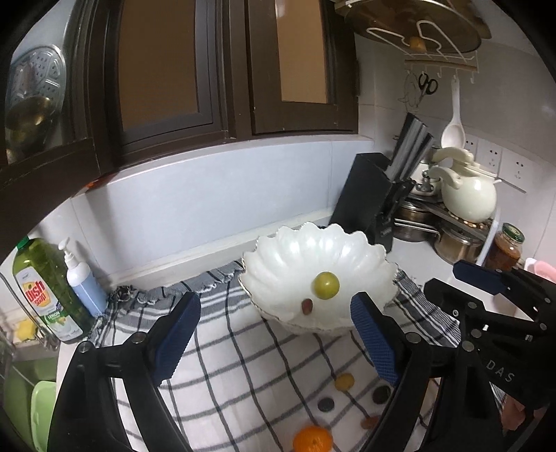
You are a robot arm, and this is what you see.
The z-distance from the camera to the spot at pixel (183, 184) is 365 millimeters.
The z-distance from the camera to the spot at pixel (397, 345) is 64 millimeters.
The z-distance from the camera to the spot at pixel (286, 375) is 255 millimeters.
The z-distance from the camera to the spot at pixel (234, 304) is 373 millimeters.
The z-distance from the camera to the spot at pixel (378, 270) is 371 millimeters.
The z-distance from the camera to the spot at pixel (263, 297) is 356 millimeters.
